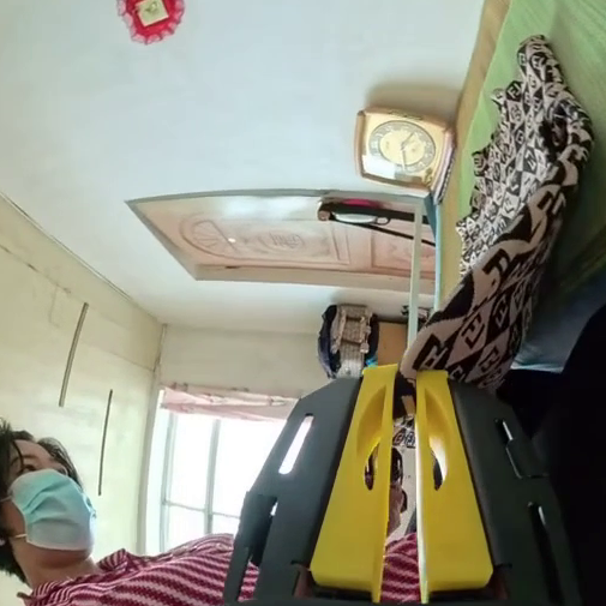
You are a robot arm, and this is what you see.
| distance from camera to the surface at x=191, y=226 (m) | 2.2 |
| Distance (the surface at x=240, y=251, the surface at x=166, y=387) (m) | 1.9 |
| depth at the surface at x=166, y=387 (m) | 3.5 |
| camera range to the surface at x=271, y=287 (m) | 2.7 |
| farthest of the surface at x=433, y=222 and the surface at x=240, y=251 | surface at x=240, y=251 |
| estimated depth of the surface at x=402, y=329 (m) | 2.7 |
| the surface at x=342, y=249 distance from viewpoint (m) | 2.2 |
